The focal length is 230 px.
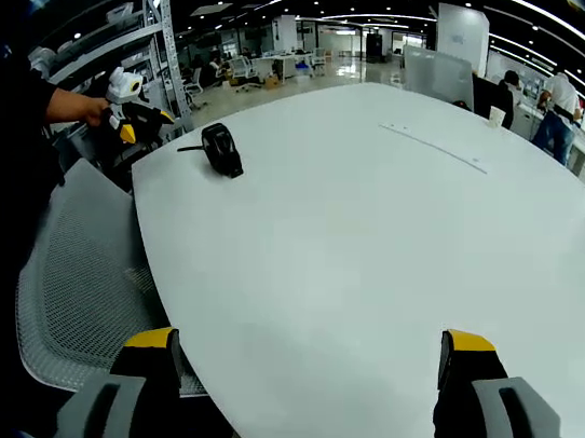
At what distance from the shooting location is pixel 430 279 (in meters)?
0.216

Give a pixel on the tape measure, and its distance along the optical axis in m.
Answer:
(222, 150), 0.398 m

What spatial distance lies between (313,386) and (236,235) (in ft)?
0.681

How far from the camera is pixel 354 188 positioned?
0.341 metres

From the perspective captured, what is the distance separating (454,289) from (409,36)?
5.979 meters

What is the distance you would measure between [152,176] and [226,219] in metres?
0.298

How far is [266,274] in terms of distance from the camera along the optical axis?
0.828 feet

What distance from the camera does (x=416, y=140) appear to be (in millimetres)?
441

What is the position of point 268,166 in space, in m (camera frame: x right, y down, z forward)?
(-0.046, -0.096, 0.412)

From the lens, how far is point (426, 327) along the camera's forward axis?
18.0 cm

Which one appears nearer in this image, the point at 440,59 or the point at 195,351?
the point at 195,351

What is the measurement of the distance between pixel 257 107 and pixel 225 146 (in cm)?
40.7

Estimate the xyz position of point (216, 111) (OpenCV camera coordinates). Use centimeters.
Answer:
(-112.6, -153.7, 291.3)

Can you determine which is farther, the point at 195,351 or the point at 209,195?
the point at 209,195

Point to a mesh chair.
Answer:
(77, 290)

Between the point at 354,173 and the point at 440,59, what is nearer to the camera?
the point at 354,173

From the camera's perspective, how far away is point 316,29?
4.086 metres

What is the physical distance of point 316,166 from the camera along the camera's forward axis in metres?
0.393

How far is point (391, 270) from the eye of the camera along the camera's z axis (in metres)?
0.234
